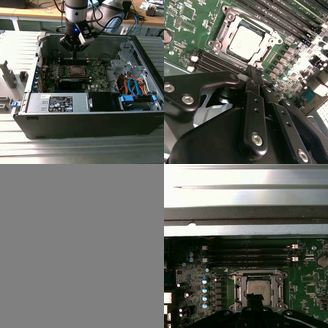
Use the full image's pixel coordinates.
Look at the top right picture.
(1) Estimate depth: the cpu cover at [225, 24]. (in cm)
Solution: 19.4
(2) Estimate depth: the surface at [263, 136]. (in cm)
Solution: 6.7
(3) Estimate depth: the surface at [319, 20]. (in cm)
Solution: 17.8
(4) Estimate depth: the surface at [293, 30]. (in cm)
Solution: 20.2
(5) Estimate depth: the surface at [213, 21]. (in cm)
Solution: 19.7
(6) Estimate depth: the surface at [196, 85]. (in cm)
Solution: 8.3
